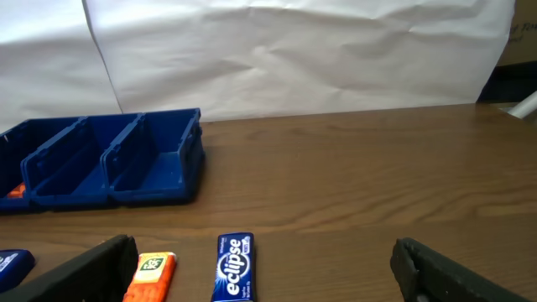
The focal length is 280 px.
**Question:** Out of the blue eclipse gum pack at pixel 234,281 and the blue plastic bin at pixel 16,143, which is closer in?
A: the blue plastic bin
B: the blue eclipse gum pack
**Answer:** B

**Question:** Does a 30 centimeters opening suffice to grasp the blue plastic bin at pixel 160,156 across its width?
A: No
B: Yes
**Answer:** B

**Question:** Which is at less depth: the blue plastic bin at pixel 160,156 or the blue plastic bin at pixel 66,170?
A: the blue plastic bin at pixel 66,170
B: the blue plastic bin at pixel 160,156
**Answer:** A

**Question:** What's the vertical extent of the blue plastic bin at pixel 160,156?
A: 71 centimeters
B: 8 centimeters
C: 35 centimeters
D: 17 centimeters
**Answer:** B

